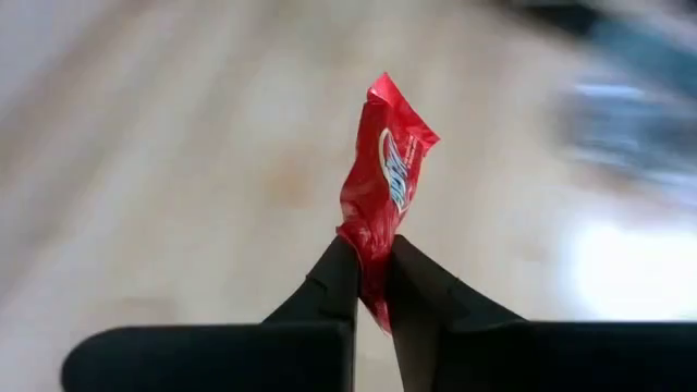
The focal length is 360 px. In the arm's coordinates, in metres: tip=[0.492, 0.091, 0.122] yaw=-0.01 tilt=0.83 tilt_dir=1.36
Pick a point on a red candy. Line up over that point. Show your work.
Red candy: at (395, 141)
Where the gripper would land: (381, 254)
Gap right in the picture ≈ 0.000 m
Gap up in the picture ≈ 0.027 m
Picture right, in the arm's axes = (cos(yaw), sin(yaw)) = (cos(-0.01), sin(-0.01)) = (1.000, -0.010)
Picture up, in the arm's axes = (-sin(yaw), cos(yaw)) = (0.010, 1.000)
Move = gap right × picture right + gap up × picture up = 0.000 × (1.000, -0.010) + 0.027 × (0.010, 1.000) = (0.000, 0.027) m
Goal = tip + move = (0.492, 0.091) + (0.000, 0.027) = (0.492, 0.118) m
Distance to move = √(0.000² + 0.027²) = 0.027 m
Lined up already (within 0.02 m)? 0.027 ≥ 0.02, so no
